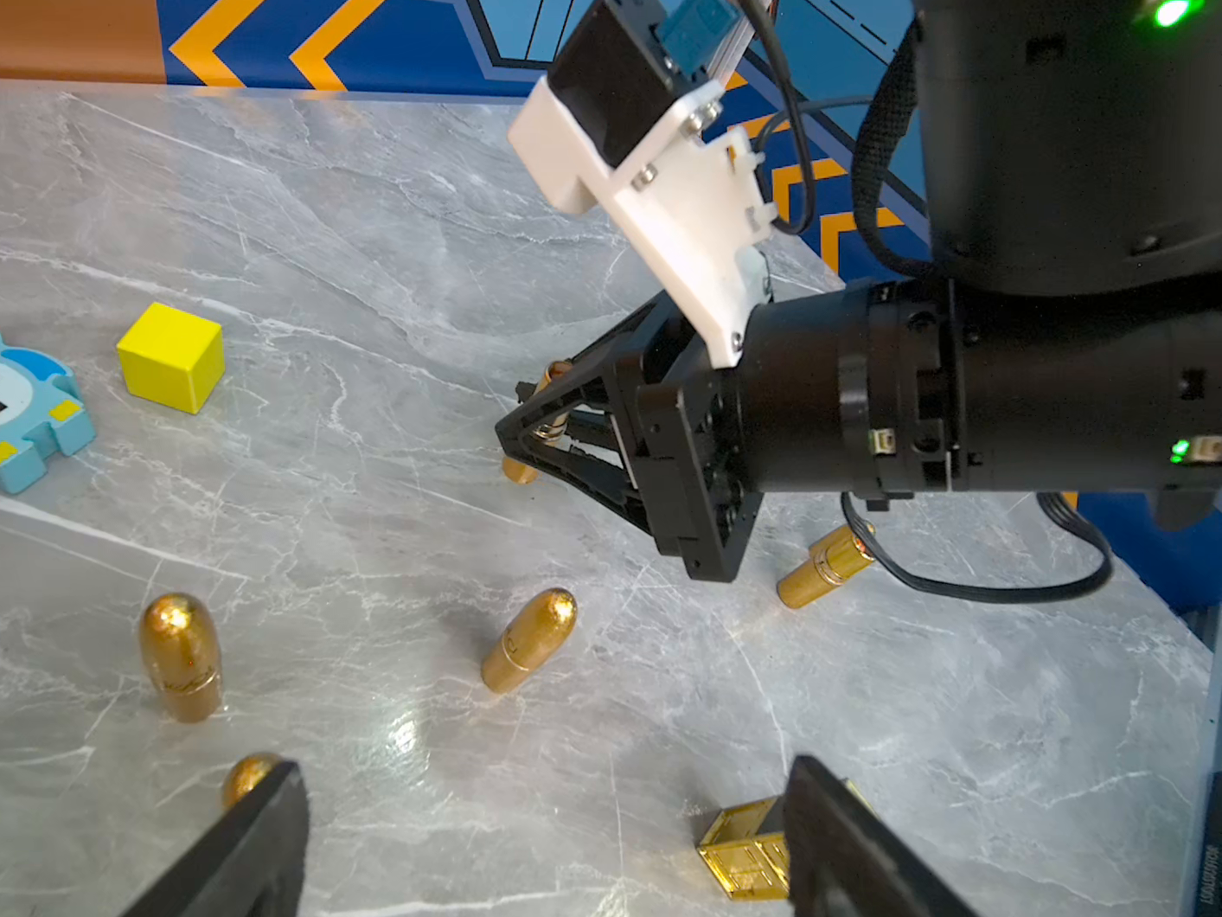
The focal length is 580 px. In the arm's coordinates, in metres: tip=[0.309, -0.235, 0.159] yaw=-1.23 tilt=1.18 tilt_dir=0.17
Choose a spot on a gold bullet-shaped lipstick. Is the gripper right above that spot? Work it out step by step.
Gold bullet-shaped lipstick: at (179, 630)
Spot straight below the gripper: (398, 878)
Offset right in the picture ≈ -0.078 m
Offset up in the picture ≈ 0.044 m
Picture right, in the arm's axes = (cos(yaw), sin(yaw)) = (cos(-1.23), sin(-1.23)) = (0.334, -0.942)
Picture up, in the arm's axes = (-sin(yaw), cos(yaw)) = (0.942, 0.334)
Move = offset right * picture right + offset up * picture up = -0.078 * (0.334, -0.942) + 0.044 * (0.942, 0.334) = (0.015, 0.088) m
Target = tip + move = (0.309, -0.235) + (0.015, 0.088) = (0.324, -0.147) m
Distance to move = sqrt(0.015^2 + 0.088^2) = 0.089 m
Lined up (within 0.02 m)? 0.089 >= 0.02, so no
